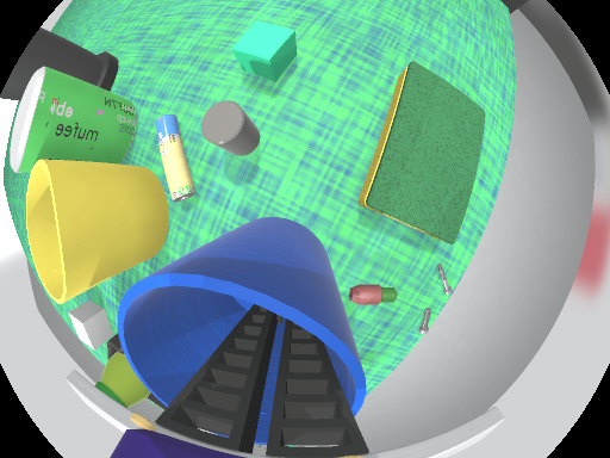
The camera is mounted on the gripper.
Q: Next, the distance between the cube @ (266,50) and the bolt @ (423,326).
[A] 0.239 meters
[B] 0.169 meters
A: [A] 0.239 meters
Q: Next, the distance between the battery @ (174,158) and the plug @ (372,295).
[A] 0.080 meters
[B] 0.166 meters
A: [B] 0.166 meters
Q: Next, the distance between the sponge @ (425,155) and point (261,14).
[A] 0.097 meters
[B] 0.182 meters
A: [B] 0.182 meters
Q: Next, the distance between the cylinder @ (230,128) and the mug @ (206,317).
[A] 0.051 meters
[B] 0.222 meters
[C] 0.461 meters
[D] 0.107 meters
A: [D] 0.107 meters
Q: Next, the distance between point (411,367) and point (431,31).
[A] 0.523 meters
[B] 0.989 meters
[C] 1.872 meters
A: [C] 1.872 meters
Q: Next, the distance between point (259,210) and point (443,339).
[A] 7.233 meters
[B] 1.759 meters
[C] 0.868 meters
[D] 3.567 meters
A: [B] 1.759 meters
Q: How far does the sponge @ (425,155) lie from the point of view of this shot?
[A] 0.042 meters
[B] 0.067 meters
[C] 0.027 meters
[D] 0.106 meters
A: [D] 0.106 meters
